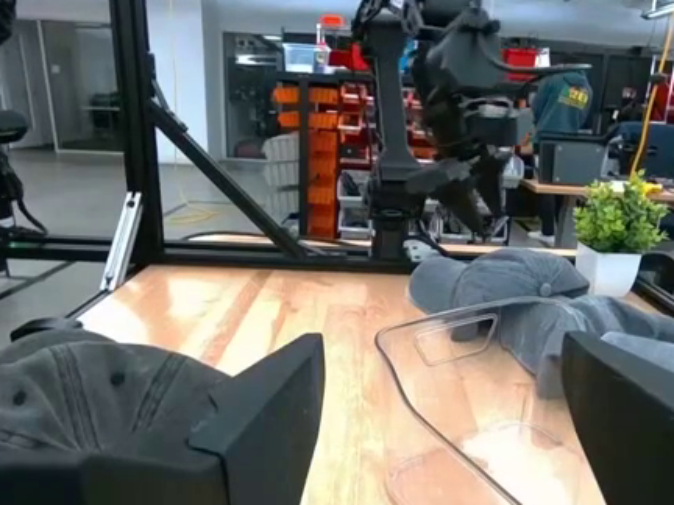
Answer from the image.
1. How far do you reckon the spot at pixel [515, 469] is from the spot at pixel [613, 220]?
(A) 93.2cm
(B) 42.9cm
B
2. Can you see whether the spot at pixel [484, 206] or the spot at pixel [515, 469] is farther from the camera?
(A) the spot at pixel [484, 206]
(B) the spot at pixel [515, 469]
A
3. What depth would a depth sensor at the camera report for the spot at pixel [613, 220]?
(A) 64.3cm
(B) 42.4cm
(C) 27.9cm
A
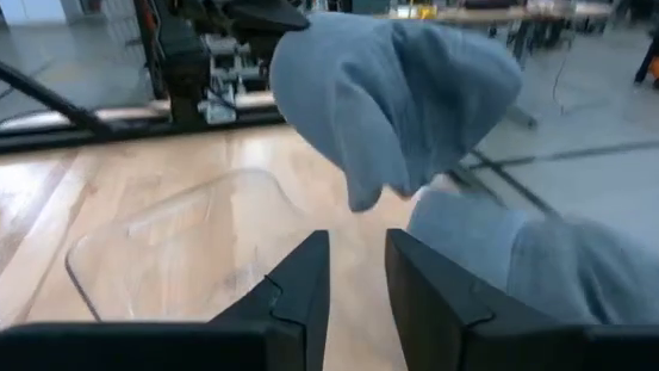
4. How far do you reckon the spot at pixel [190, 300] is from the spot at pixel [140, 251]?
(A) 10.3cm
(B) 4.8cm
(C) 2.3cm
A
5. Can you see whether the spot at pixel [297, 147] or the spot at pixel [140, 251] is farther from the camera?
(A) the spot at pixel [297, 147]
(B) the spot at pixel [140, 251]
A
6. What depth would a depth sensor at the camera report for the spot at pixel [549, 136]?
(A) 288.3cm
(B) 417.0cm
A
